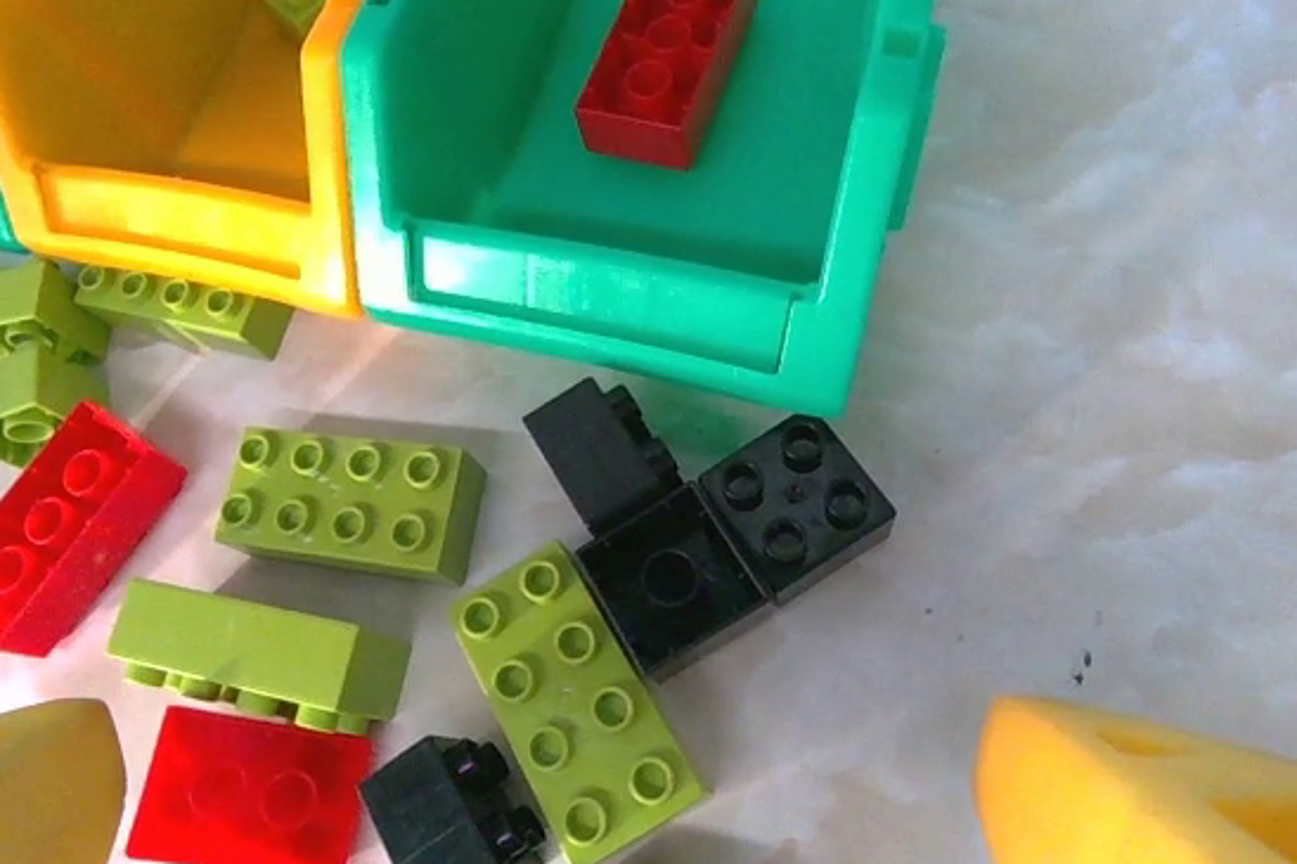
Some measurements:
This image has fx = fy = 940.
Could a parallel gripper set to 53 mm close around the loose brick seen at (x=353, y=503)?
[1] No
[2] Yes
2
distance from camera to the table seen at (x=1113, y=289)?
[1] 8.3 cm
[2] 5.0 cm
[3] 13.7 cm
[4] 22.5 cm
4
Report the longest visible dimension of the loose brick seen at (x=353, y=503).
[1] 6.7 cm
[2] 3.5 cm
1
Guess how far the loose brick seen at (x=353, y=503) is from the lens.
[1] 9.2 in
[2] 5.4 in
1
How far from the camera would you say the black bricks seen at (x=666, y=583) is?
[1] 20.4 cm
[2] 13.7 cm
1
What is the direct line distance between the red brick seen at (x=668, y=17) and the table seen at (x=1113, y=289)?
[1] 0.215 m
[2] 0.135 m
2
